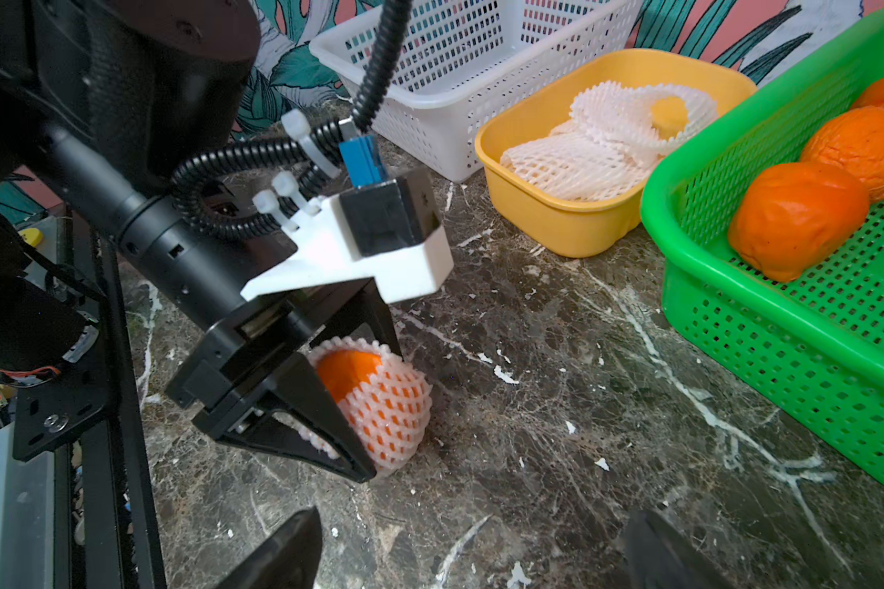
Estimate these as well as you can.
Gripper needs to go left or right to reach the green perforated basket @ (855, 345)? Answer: right
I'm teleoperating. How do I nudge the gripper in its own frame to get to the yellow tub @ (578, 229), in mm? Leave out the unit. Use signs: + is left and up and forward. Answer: [-84, 26, 222]
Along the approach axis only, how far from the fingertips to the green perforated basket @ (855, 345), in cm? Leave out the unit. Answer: 6.7
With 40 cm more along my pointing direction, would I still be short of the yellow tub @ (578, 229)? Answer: no
